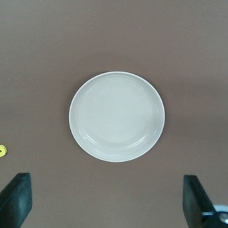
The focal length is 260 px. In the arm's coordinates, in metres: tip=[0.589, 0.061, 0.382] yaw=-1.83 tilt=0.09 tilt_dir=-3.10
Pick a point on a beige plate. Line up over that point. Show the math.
Beige plate: pixel (117, 116)
Where the gripper would land: (114, 79)
Offset right in the image ≈ 0.004 m
Offset up in the image ≈ -0.083 m
Image right, in the arm's axes = (cos(yaw), sin(yaw)) = (cos(-1.83), sin(-1.83)) = (-0.256, -0.967)
Image up, in the arm's axes = (-sin(yaw), cos(yaw)) = (0.967, -0.256)
Move = offset right × image right + offset up × image up = 0.004 × (-0.256, -0.967) + (-0.083) × (0.967, -0.256) = (-0.081, 0.017) m
New position = tip + move = (0.589, 0.061) + (-0.081, 0.017) = (0.508, 0.078) m
Distance to move = √((-0.081)² + 0.017²) = 0.083 m
Lined up to begin with (within 0.02 m)? 0.083 ≥ 0.02, so no
